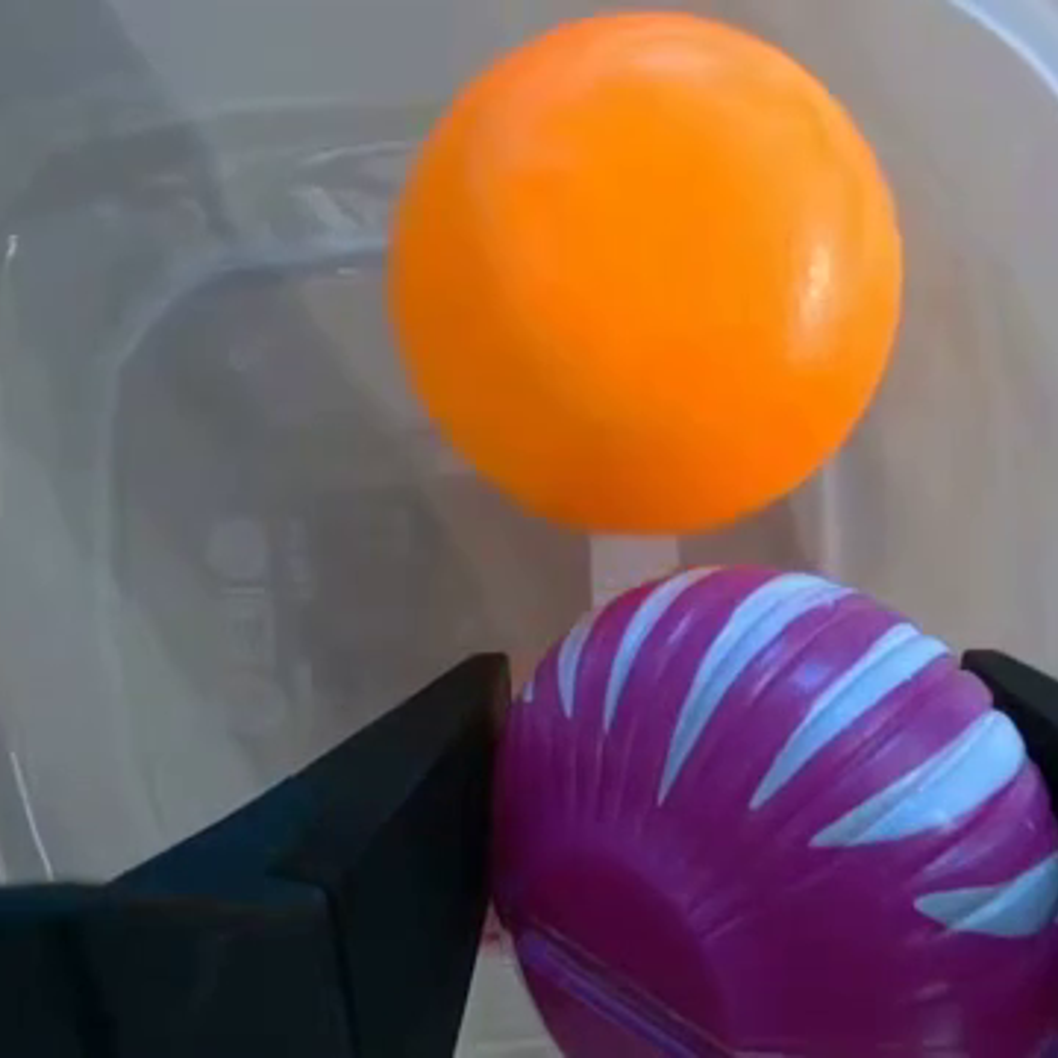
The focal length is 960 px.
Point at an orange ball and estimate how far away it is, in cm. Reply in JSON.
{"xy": [645, 283], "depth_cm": 8.3}
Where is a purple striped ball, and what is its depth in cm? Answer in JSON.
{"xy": [780, 886], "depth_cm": 6.8}
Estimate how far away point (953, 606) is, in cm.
14.1
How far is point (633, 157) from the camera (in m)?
0.08
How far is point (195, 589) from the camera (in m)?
0.14
